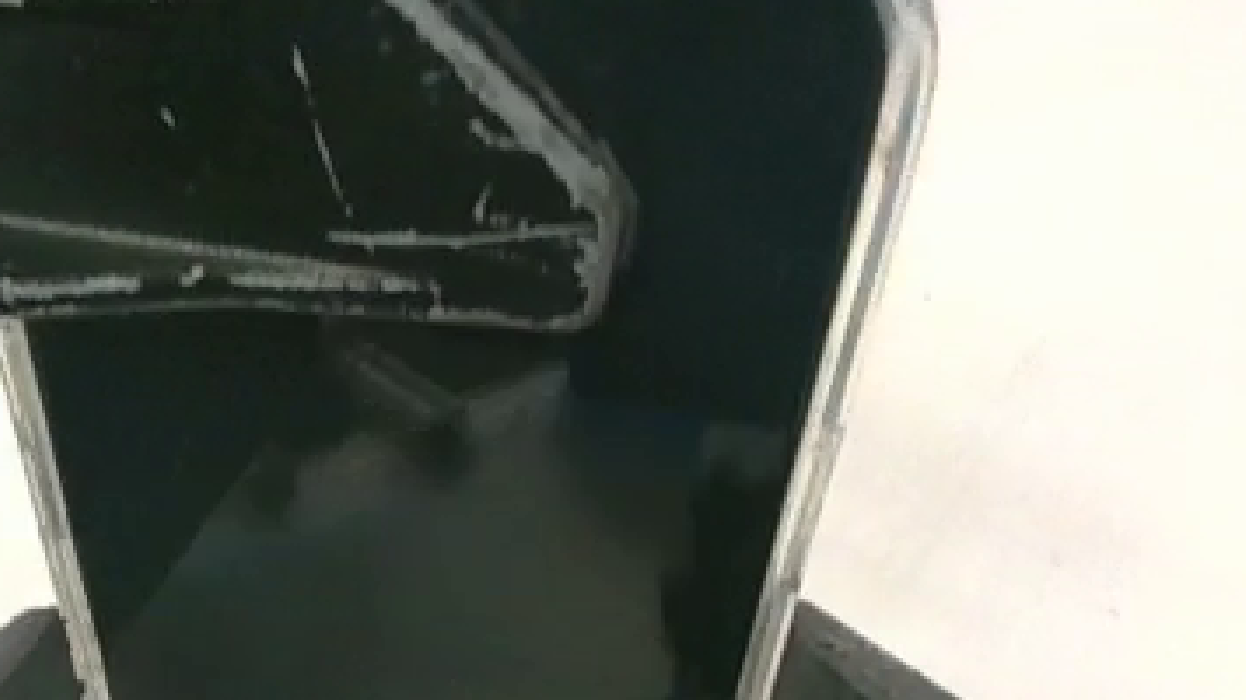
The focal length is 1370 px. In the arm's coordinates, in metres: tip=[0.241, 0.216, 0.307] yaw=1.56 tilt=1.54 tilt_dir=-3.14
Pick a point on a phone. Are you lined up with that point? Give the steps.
Phone: at (425, 596)
Going straight down, the gripper lands at: (422, 634)
Gap right in the picture ≈ 0.004 m
Gap up in the picture ≈ -0.003 m
Picture right, in the arm's axes = (cos(yaw), sin(yaw)) = (cos(1.56), sin(1.56)) = (0.011, 1.000)
Picture up, in the arm's axes = (-sin(yaw), cos(yaw)) = (-1.000, 0.011)
Move = gap right × picture right + gap up × picture up = 0.004 × (0.011, 1.000) + (-0.003) × (-1.000, 0.011) = (0.003, 0.004) m
New position = tip + move = (0.241, 0.216) + (0.003, 0.004) = (0.244, 0.220) m
Length of the move = √(0.003² + 0.004²) = 0.005 m
Lined up (within 0.02 m)? 0.005 < 0.02, so yes
